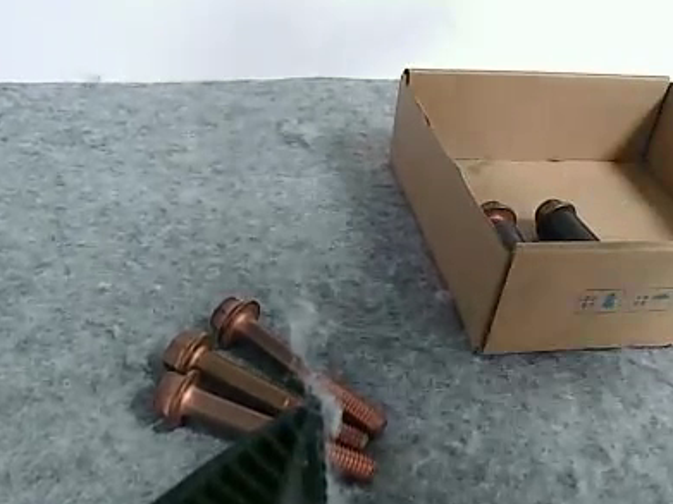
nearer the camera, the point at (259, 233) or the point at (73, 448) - the point at (73, 448)
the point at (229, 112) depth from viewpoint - 44.7 cm
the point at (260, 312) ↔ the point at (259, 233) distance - 5.5 cm
